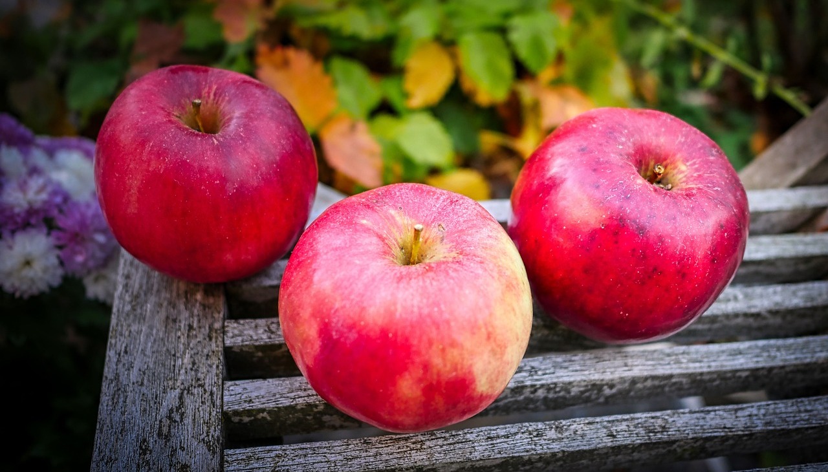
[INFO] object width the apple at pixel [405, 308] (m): 0.083
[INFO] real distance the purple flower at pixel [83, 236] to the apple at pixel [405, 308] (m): 0.164
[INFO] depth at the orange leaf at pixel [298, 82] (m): 0.376
